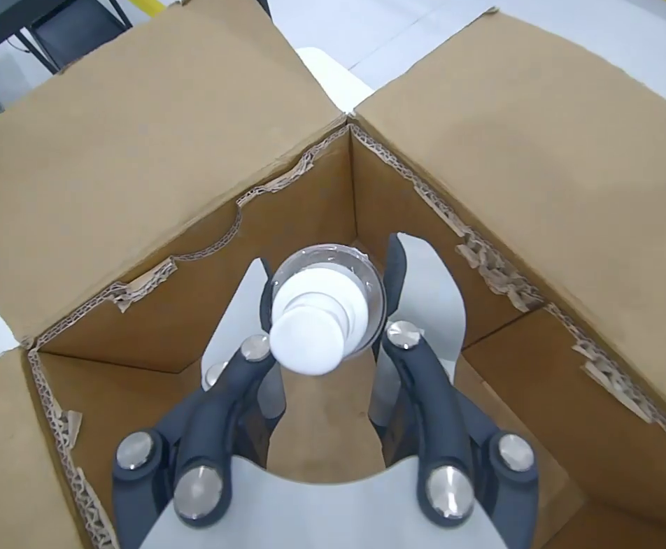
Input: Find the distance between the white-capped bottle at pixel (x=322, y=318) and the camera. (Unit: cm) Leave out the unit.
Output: 7.8
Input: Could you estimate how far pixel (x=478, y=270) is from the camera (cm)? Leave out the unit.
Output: 17.9
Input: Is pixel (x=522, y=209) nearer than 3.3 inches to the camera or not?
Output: No.
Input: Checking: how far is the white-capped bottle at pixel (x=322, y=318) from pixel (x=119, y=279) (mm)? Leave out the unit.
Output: 162
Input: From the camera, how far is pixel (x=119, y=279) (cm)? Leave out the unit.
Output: 19.0
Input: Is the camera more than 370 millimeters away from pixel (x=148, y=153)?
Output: No.
